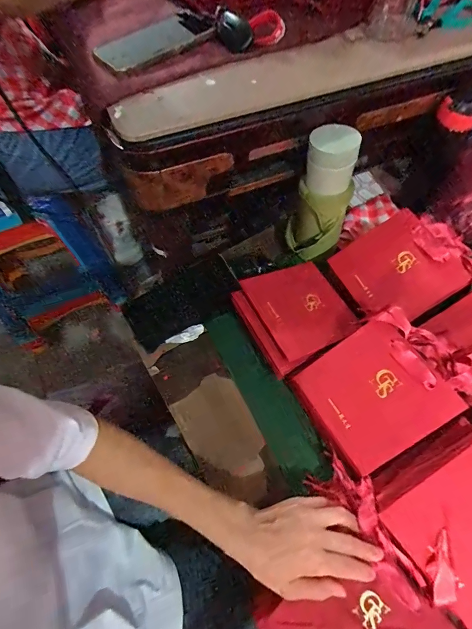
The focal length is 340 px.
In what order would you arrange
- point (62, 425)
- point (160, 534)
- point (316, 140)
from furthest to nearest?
point (160, 534), point (316, 140), point (62, 425)

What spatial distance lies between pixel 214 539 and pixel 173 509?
54 mm

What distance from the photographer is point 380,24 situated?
0.482 meters

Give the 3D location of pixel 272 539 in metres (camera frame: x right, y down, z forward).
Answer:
(0.038, 0.239, 0.362)

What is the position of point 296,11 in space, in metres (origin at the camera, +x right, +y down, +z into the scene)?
(0.091, -0.456, 0.515)

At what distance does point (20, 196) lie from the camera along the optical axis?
69.0 cm

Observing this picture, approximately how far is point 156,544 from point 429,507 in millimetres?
371

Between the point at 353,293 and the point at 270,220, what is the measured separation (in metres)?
0.198

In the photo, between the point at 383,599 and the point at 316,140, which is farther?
the point at 316,140

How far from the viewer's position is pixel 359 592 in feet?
1.201

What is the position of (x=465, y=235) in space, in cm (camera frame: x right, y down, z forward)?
(36.6, -12.6, 54.5)

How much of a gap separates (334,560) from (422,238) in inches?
16.47

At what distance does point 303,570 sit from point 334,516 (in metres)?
0.062

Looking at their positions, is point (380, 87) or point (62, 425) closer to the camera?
point (62, 425)

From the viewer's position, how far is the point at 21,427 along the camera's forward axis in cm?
32.1

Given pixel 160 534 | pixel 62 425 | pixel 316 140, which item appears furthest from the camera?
pixel 160 534

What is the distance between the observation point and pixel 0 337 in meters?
1.148

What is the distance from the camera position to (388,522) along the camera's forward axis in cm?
35.6

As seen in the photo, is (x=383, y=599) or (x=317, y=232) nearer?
(x=383, y=599)

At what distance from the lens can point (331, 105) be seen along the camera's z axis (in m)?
0.453

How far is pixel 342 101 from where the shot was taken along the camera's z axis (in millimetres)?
456

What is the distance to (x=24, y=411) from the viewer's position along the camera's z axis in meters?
0.322

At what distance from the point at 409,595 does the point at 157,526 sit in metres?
0.330
